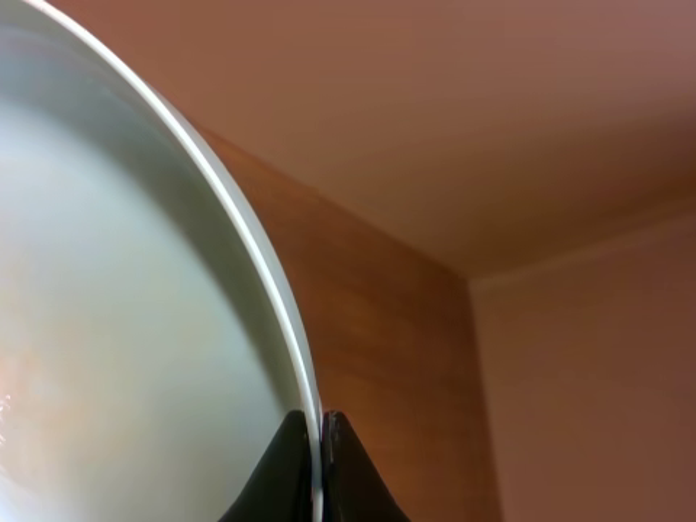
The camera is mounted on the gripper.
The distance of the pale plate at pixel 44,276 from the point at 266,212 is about 19.2 in.
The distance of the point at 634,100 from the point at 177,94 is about 19.9 in.
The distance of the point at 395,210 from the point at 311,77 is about 11.0 in.
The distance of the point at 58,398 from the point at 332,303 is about 20.3 in.
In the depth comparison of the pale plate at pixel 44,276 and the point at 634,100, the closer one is the pale plate at pixel 44,276.
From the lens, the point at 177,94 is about 19.4 in away.
